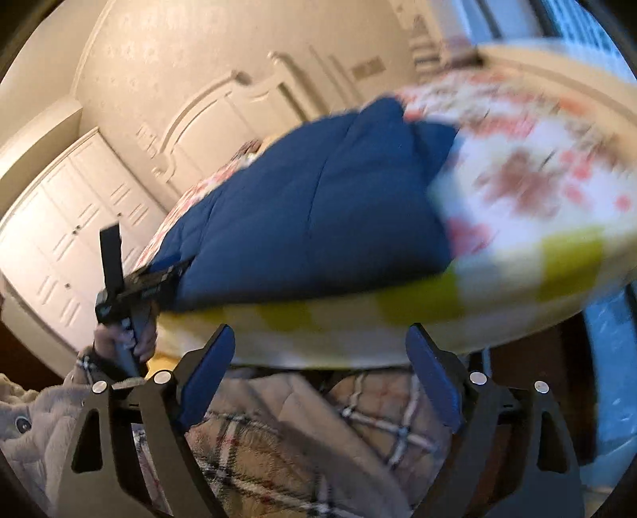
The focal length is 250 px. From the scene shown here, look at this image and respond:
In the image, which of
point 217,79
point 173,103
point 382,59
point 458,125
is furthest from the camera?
point 173,103

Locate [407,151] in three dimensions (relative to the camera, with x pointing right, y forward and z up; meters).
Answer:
(0.068, 0.170, 0.087)

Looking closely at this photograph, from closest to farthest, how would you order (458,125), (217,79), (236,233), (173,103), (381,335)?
(381,335) < (236,233) < (458,125) < (217,79) < (173,103)

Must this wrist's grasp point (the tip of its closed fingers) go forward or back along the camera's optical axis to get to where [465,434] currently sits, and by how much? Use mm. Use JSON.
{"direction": "back", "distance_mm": 83}

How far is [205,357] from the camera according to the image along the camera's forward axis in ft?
0.272

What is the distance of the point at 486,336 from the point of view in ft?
0.476

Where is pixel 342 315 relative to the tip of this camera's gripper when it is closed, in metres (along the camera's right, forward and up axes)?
(0.015, 0.051, -0.002)

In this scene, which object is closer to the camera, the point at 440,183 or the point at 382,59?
the point at 440,183

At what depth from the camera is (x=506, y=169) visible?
0.152 meters

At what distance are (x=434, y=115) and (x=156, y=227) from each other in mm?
2637

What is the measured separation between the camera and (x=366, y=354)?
200mm

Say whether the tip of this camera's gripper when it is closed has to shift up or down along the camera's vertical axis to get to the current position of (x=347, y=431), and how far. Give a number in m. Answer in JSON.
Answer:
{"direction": "down", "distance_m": 0.127}

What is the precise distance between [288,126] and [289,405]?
1.465m

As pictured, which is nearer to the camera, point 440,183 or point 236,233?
point 440,183

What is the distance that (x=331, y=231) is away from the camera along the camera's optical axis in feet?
0.515

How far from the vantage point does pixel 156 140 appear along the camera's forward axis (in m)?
1.565

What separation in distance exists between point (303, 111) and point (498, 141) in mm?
1327

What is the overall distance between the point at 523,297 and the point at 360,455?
18.9cm

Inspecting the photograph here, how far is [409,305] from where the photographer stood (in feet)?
0.505

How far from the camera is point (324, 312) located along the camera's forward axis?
0.184m

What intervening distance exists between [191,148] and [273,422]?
76.41 inches

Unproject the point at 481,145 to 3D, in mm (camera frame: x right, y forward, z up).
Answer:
(162, 188, 119)

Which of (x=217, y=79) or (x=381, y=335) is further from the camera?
(x=217, y=79)

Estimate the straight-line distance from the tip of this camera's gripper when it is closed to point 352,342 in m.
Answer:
0.075

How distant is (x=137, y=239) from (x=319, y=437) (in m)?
2.564

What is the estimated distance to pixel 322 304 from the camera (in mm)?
180

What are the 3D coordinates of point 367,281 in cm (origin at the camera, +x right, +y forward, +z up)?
(2.9, 15.2, -1.1)
